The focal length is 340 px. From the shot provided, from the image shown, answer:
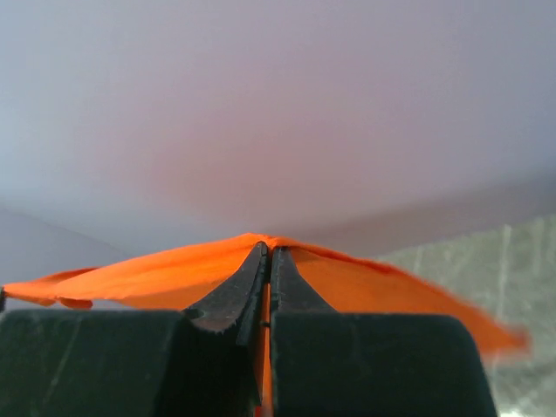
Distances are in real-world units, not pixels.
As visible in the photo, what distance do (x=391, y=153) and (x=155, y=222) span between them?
0.519 metres

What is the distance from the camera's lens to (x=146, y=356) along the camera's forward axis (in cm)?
3.1

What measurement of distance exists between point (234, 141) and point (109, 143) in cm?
20.4

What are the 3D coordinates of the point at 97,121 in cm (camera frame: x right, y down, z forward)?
(-25.7, -12.4, 48.9)

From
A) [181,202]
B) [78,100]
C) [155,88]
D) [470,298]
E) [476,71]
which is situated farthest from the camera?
[181,202]

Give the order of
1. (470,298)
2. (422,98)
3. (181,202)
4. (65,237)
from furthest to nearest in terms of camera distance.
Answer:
(65,237) > (181,202) > (470,298) > (422,98)

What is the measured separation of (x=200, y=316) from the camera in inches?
2.78

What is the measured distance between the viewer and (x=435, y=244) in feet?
2.071

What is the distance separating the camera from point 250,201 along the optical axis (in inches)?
24.18

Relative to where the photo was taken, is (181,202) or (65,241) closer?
(181,202)

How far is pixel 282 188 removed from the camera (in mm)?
561

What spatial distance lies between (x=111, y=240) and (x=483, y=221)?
32.70 inches

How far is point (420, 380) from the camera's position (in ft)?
0.097

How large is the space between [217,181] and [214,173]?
23 mm

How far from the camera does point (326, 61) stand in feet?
1.141

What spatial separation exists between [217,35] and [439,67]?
0.224m

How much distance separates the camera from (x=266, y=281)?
0.105 meters

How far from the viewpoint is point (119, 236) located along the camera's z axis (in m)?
0.854

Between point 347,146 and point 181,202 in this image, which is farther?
point 181,202

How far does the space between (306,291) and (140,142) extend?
490 mm

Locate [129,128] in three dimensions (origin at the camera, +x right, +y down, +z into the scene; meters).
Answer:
(-0.212, -0.114, 0.491)

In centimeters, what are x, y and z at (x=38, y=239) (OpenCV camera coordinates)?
(-56.6, 7.3, 81.4)

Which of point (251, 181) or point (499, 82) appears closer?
point (499, 82)
